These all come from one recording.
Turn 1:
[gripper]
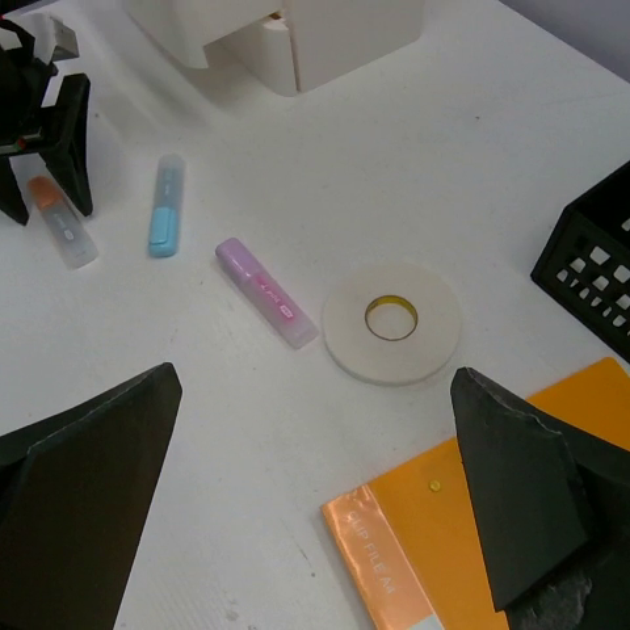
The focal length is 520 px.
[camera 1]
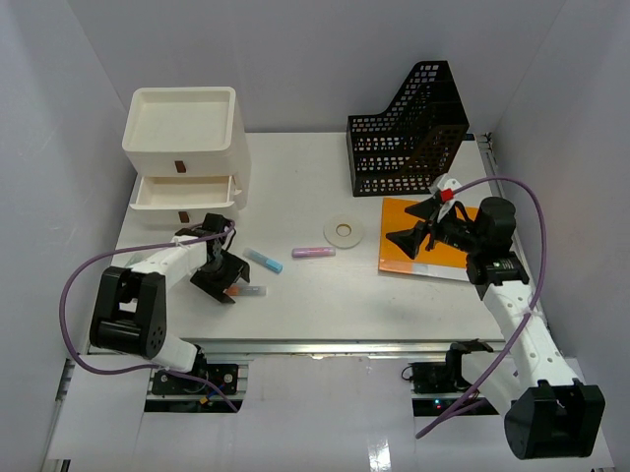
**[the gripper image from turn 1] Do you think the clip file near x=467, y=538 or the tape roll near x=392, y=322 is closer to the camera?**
Should be the clip file.

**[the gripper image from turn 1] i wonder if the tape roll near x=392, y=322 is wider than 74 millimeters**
Yes.

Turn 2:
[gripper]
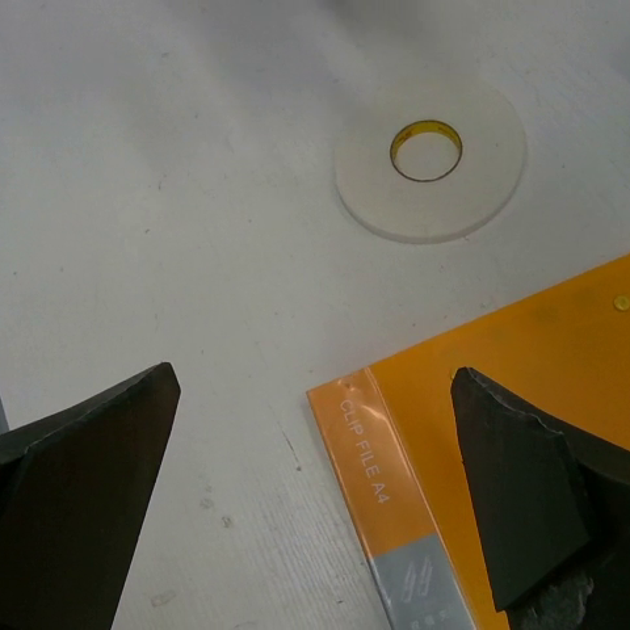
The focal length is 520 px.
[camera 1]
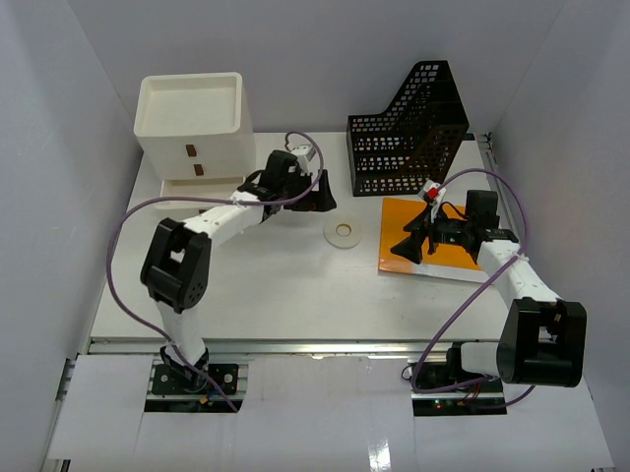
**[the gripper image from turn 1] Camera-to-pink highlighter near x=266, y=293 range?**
Its depth is about 416 millimeters.

